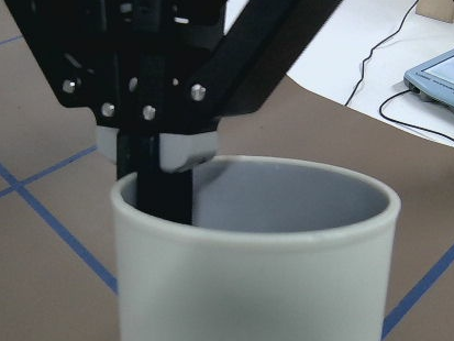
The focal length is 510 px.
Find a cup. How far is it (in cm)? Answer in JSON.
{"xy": [252, 305], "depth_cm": 13.3}
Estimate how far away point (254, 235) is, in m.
0.131
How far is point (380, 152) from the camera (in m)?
0.605
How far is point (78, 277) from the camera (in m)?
0.477
